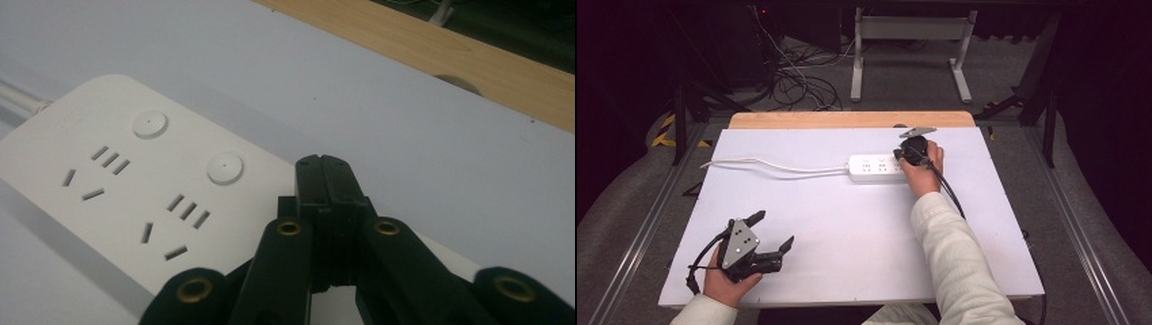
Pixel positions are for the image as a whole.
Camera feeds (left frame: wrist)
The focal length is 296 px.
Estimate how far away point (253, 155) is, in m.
0.123
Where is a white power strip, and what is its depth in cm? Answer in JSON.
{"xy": [122, 183], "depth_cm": 11.4}
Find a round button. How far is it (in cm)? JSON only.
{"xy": [224, 167], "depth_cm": 11.9}
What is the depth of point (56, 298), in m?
0.119
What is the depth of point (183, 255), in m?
0.101
